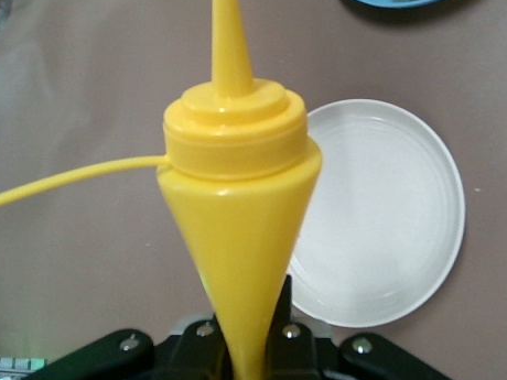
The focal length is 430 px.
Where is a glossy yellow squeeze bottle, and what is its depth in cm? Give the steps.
Location: (238, 181)
Edge pixels: (158, 174), (305, 209)
Size in pixels = sqrt((305 - 158)**2 + (209 - 174)**2) = 151 px
Physical size ~ 3.7 cm
Distance from the camera = focal length * physical size / size in pixels = 430 * 3.7 / 151 = 10.5 cm
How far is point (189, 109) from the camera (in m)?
0.10
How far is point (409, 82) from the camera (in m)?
0.40
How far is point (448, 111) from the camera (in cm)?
37.2
